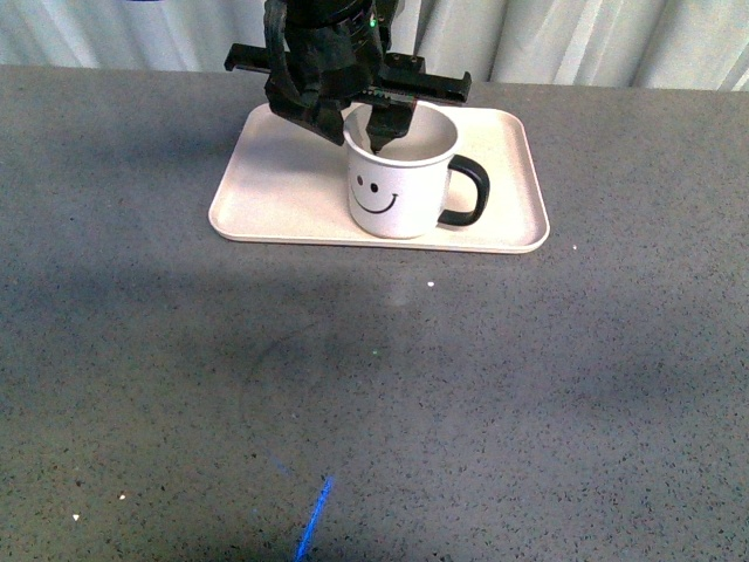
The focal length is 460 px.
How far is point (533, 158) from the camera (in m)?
0.488
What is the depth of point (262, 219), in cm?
40.8
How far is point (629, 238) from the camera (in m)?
0.429
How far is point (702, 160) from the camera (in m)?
0.510
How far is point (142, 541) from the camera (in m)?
0.265
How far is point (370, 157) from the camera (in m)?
0.353
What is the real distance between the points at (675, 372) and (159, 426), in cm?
37.1
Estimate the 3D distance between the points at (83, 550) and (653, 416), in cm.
37.0
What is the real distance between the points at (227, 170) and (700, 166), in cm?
50.6
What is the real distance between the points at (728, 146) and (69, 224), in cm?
70.9
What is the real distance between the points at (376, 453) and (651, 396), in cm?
20.3
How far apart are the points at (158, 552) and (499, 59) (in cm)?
63.5
